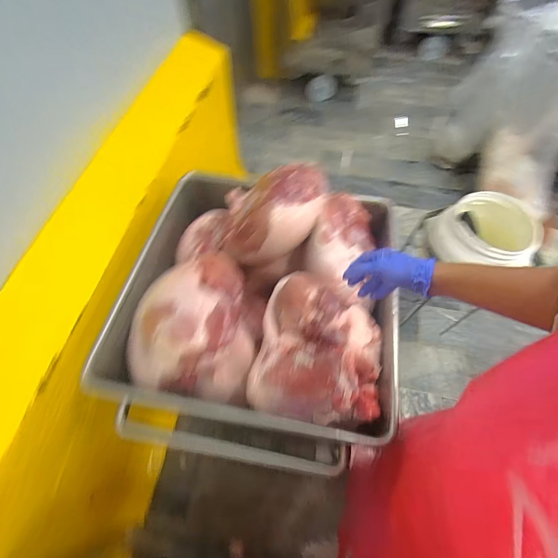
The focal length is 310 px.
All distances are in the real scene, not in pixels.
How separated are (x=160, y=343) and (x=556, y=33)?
6.035 feet

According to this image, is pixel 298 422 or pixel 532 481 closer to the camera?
pixel 532 481

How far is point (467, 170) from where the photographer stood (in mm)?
1876

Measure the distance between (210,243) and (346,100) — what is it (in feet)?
7.247

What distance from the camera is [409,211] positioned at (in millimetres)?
1756

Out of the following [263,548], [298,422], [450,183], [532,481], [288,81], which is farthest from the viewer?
[288,81]

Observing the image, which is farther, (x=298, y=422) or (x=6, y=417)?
(x=6, y=417)

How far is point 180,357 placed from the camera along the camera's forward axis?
1.963 feet

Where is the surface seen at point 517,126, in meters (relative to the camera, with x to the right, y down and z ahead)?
(1.159, -0.742, 1.508)

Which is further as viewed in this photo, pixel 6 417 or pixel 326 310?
pixel 6 417

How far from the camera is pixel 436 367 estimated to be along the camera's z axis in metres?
1.348

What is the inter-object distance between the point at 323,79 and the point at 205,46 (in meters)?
1.098

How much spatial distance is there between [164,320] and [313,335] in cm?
30.1

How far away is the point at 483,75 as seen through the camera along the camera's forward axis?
1.350 m

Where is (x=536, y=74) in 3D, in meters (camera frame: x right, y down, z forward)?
(1.038, -0.825, 1.252)

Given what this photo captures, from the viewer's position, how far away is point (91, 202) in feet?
5.844

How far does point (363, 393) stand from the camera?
0.695 m

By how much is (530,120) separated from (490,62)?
0.347m

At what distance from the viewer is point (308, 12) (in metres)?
2.070

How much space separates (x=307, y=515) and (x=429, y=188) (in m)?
1.795

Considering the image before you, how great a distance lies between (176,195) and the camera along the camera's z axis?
100.3 centimetres

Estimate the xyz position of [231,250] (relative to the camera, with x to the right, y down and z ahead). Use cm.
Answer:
(-12.3, -7.3, 81.0)

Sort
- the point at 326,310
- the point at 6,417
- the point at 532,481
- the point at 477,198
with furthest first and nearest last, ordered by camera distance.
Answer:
the point at 6,417 → the point at 477,198 → the point at 326,310 → the point at 532,481
